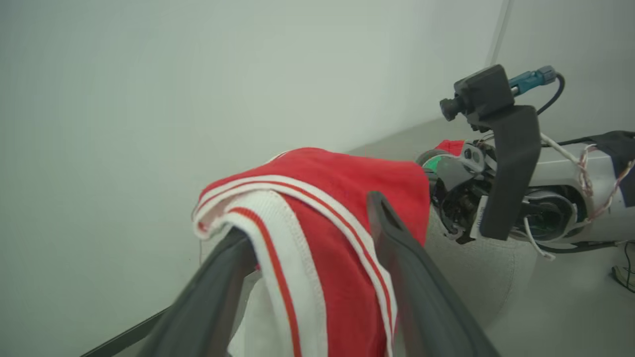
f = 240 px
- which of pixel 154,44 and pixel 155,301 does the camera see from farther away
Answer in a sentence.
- Between pixel 154,44 and pixel 155,301, the more distant from the lens is pixel 155,301.
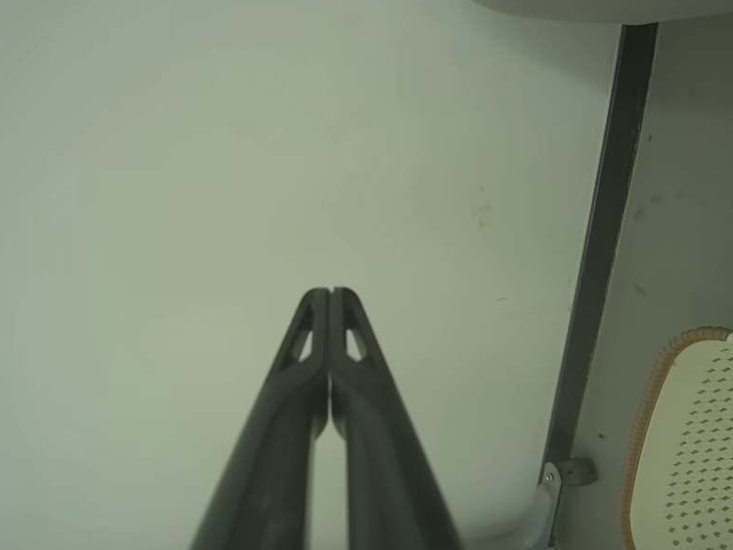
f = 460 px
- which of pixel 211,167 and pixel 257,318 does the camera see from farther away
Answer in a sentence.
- Between pixel 211,167 and pixel 257,318, the more distant from the lens is pixel 257,318.
